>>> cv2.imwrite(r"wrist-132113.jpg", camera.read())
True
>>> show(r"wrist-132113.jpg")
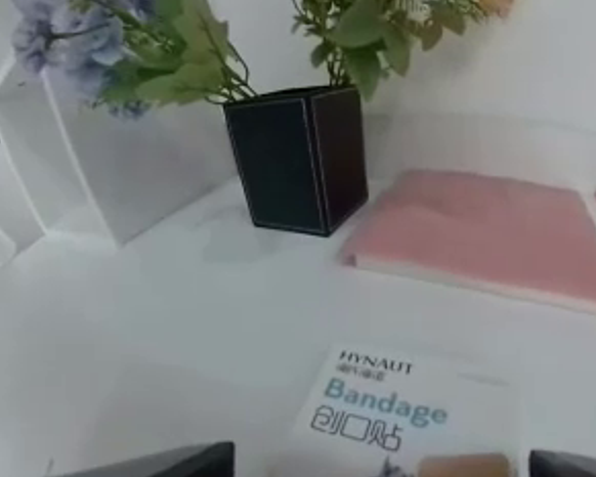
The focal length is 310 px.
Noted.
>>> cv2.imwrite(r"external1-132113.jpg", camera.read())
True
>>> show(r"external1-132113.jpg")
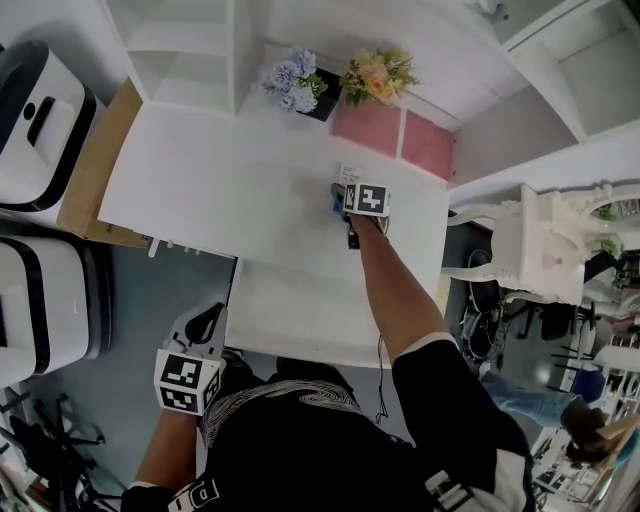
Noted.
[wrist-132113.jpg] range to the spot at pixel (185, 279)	26.2 centimeters
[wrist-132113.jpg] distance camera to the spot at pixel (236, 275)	25.1 centimeters
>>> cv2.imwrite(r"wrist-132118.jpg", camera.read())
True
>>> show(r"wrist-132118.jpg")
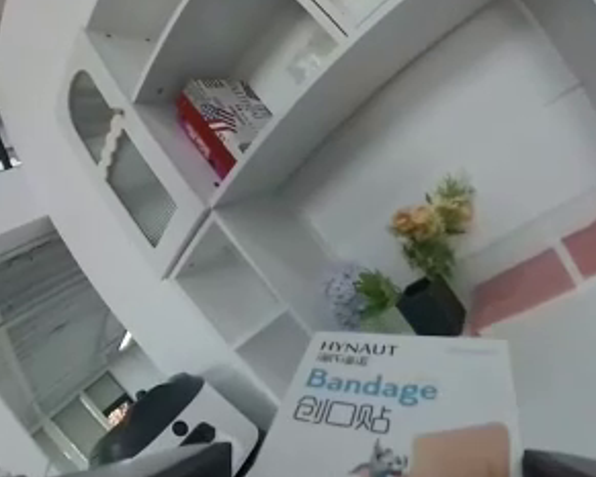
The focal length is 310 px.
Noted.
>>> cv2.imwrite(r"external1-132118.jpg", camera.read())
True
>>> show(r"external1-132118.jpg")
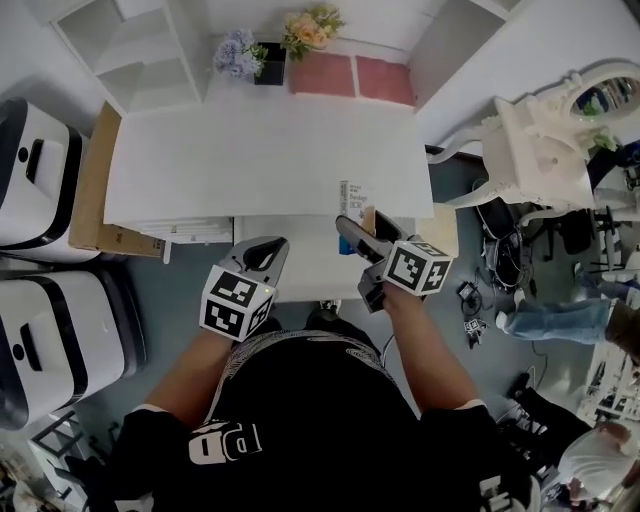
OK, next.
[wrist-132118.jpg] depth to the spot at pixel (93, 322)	421.6 centimeters
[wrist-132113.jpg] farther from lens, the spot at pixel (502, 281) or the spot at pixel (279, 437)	the spot at pixel (502, 281)
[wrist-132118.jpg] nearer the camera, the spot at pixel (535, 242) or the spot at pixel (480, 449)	the spot at pixel (480, 449)
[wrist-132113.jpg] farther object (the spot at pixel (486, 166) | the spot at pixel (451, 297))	the spot at pixel (486, 166)
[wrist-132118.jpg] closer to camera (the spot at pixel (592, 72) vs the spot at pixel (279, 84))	the spot at pixel (592, 72)
